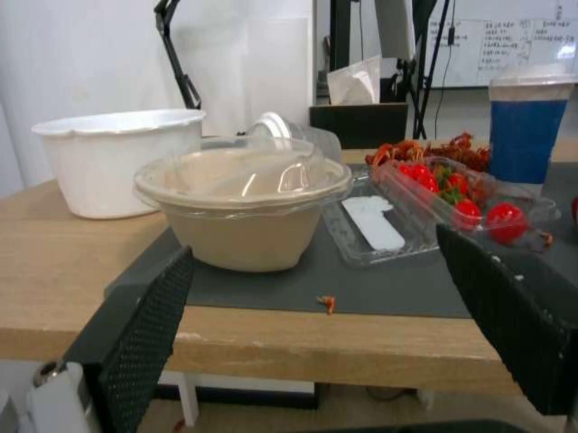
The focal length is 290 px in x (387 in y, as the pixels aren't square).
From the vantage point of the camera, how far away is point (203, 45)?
0.776 meters

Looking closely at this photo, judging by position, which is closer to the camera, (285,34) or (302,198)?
(302,198)

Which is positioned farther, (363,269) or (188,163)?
(188,163)

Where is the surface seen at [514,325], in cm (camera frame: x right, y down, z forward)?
(6.0, 2.1, 7.7)

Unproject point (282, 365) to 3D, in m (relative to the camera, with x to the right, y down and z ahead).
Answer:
(-0.003, 0.073, 0.193)

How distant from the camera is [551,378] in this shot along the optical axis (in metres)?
0.067

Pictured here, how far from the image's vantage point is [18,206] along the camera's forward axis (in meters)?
0.448

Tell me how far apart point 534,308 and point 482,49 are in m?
2.770

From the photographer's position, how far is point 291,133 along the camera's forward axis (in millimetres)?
406

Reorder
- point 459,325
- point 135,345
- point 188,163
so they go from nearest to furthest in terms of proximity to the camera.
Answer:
1. point 135,345
2. point 459,325
3. point 188,163

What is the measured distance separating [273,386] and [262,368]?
3.181ft

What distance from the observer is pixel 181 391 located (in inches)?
40.46

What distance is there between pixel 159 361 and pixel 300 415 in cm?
109.1

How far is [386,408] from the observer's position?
1.053 metres

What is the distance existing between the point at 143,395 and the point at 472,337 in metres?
0.192

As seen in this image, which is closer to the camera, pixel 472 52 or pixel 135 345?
pixel 135 345

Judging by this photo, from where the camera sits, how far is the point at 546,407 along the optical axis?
0.069m

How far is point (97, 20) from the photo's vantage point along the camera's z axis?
2.554ft

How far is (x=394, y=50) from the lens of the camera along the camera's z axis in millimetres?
1354

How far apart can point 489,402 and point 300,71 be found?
1.074m

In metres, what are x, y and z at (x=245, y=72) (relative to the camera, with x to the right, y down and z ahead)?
(-0.112, -0.293, 0.782)

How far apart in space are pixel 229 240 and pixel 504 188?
0.301 meters

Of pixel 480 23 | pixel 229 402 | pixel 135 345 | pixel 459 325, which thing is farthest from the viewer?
pixel 480 23
